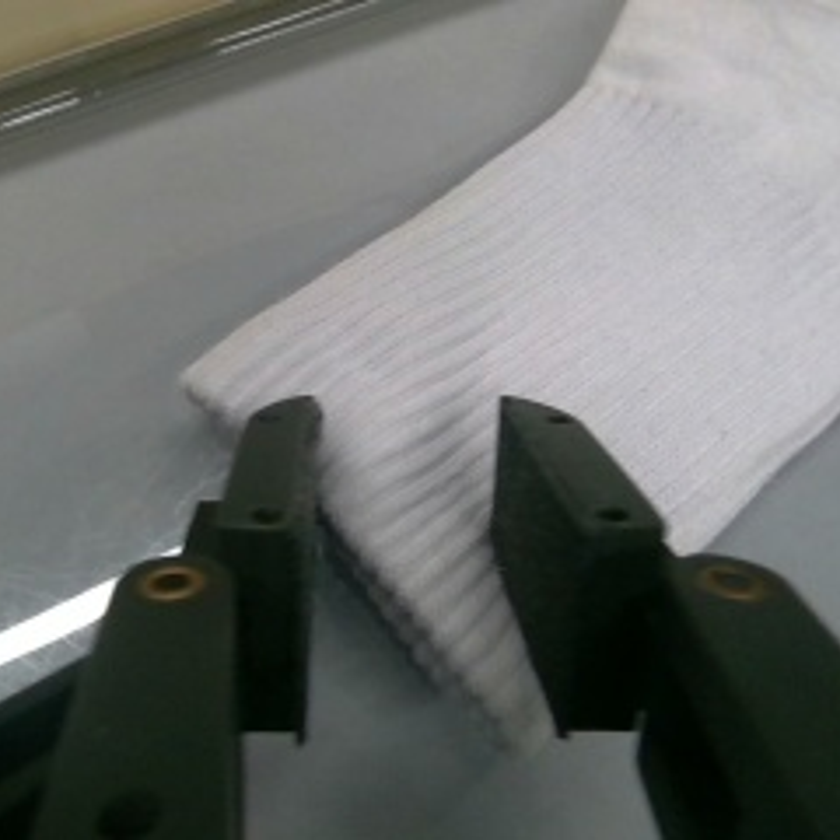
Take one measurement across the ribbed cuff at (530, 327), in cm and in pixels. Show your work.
Physical size ≈ 6.6 cm
Edge pixels: (427, 212), (712, 529)
Apparent size = √((712 - 427)² + (529 - 212)²) = 426 px
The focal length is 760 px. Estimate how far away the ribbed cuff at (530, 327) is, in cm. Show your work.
Depth = focal length · physical size / apparent size = 760 · 6.6 / 426 = 11.8 cm
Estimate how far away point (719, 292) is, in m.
0.129
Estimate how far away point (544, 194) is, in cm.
13.1
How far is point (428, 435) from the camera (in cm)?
11.1
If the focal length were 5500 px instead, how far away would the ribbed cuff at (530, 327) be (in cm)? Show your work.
Depth = focal length · physical size / apparent size = 5500 · 6.6 / 426 = 85.2 cm
